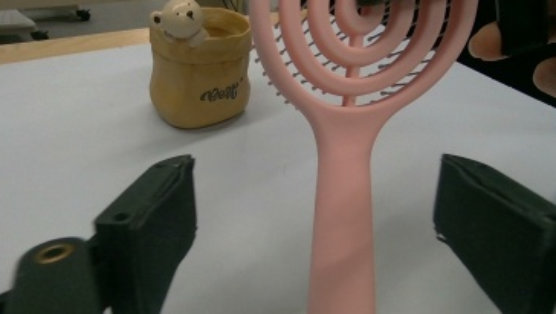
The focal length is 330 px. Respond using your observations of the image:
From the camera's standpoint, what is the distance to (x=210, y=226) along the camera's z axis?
20.9 centimetres

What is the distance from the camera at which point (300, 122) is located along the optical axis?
0.31m

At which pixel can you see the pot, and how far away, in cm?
(202, 70), 24.5 cm

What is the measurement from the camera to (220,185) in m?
0.24

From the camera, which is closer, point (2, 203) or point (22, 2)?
point (2, 203)

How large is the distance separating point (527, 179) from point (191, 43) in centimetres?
29.8

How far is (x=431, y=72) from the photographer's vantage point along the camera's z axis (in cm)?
10.8

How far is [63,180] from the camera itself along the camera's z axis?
0.22 meters

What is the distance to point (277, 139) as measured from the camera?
283 millimetres

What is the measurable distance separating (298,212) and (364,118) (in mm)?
125

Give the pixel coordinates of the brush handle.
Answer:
(342, 230)

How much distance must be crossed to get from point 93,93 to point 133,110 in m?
0.04

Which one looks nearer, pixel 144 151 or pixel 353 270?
pixel 353 270

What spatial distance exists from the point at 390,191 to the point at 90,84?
0.28 meters

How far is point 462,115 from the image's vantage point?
354 millimetres

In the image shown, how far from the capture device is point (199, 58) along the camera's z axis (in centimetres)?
23.9

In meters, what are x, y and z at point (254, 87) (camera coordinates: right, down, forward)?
(-0.024, -0.072, 0.343)

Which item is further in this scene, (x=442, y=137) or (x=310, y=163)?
(x=442, y=137)

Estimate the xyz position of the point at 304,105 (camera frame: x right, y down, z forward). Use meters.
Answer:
(0.009, -0.017, 0.109)
